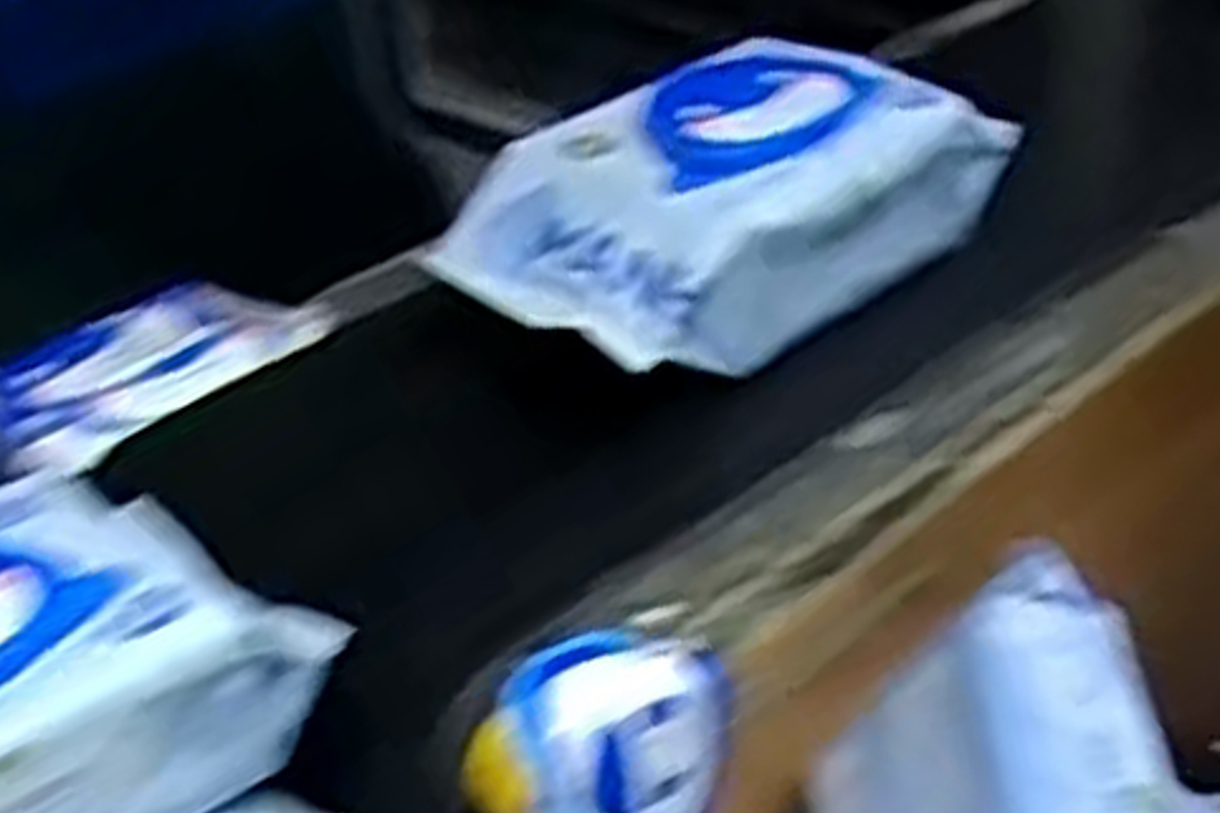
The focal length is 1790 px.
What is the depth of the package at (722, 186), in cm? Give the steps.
Endpoints: (498, 311), (975, 103)
Real span ~ 19.9 cm
Apparent span = sqrt((975 - 498)**2 + (311 - 103)**2) = 520 px
Depth = focal length * real span / apparent span = 1790 * 19.9 / 520 = 68.5 cm
